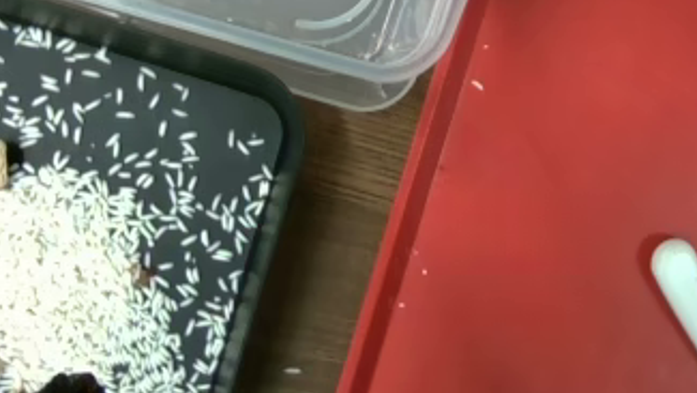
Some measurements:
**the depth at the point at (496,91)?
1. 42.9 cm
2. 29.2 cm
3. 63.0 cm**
2

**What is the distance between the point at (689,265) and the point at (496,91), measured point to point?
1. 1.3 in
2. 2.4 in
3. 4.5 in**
3

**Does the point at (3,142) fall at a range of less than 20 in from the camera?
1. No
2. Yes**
2

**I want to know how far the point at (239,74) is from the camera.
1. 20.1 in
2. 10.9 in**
2

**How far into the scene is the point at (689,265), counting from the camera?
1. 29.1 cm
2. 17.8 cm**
1

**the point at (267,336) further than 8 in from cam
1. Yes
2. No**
1

